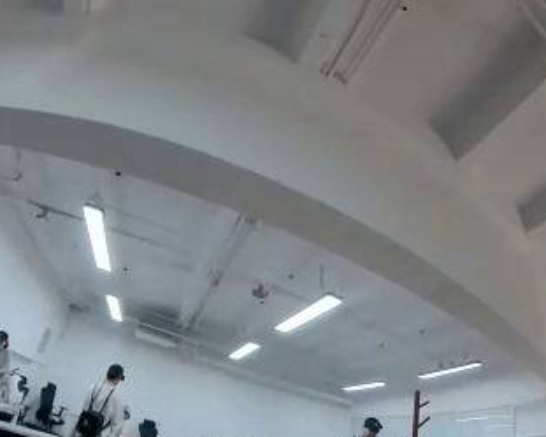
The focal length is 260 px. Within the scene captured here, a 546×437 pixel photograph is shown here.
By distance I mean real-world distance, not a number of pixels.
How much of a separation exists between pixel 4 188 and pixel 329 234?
3.555 meters

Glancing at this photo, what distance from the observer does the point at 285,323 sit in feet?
10.386

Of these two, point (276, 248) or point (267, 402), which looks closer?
point (276, 248)

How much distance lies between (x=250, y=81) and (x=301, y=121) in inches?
13.31

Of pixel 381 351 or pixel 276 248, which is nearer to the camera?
pixel 276 248

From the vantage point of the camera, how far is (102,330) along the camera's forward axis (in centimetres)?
408.6

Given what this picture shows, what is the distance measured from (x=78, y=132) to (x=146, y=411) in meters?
4.828

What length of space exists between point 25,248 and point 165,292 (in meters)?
2.300

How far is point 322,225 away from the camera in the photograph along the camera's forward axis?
1069 millimetres

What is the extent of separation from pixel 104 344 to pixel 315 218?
4.969m

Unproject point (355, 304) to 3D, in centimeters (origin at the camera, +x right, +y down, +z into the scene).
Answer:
(122.6, 117.0, 371.6)

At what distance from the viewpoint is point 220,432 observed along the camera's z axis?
12.275ft

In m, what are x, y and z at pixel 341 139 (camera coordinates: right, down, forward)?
(0.336, -0.392, 1.382)

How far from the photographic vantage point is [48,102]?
0.799 metres

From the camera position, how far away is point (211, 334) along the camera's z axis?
15.112 feet

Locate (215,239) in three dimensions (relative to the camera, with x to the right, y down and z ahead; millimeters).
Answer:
(-660, 226, 3043)

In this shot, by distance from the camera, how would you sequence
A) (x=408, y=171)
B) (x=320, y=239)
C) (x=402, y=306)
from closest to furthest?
(x=320, y=239)
(x=408, y=171)
(x=402, y=306)

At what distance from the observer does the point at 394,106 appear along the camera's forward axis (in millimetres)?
2109

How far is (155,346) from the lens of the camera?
4286 mm

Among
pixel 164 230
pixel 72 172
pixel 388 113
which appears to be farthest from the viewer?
pixel 164 230

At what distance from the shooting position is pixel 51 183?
8.019 ft

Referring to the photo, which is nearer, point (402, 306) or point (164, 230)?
point (164, 230)

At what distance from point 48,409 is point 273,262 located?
5022 millimetres
